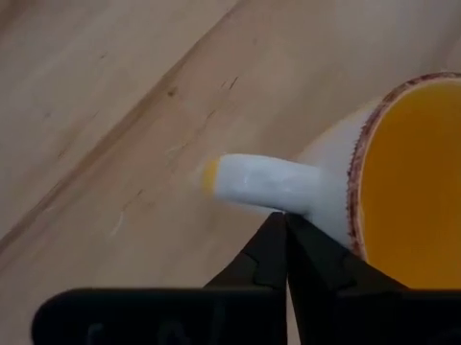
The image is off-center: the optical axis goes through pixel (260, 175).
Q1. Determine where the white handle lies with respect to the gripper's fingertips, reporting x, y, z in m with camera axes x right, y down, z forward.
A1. (-0.006, -0.017, -0.013)

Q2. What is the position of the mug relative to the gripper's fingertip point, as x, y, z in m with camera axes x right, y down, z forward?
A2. (0.056, -0.016, 0.012)

